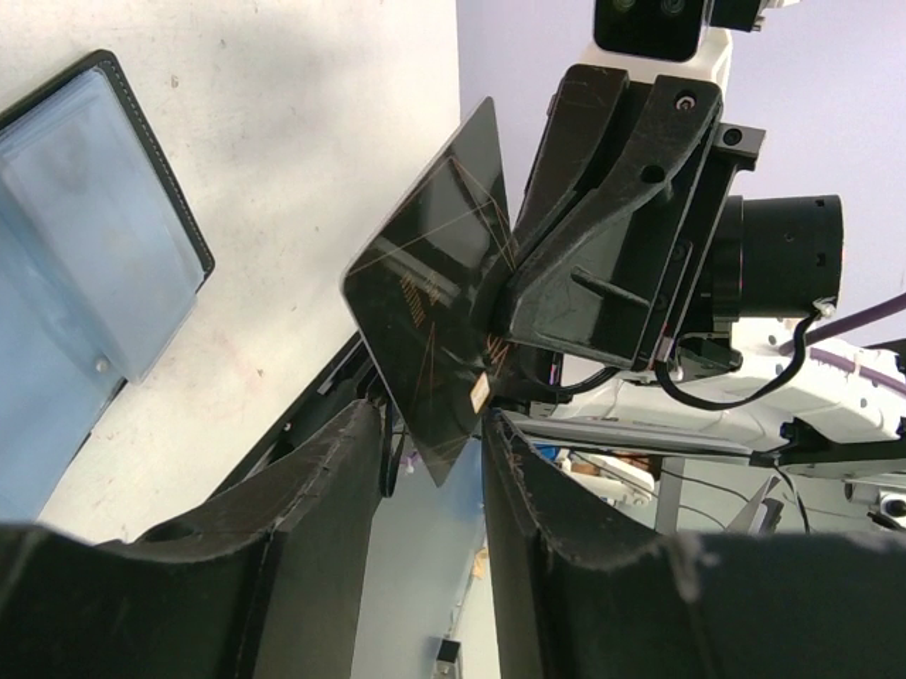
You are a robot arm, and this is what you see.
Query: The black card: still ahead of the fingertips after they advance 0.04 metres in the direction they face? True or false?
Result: False.
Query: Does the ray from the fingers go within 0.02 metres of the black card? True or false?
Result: False.
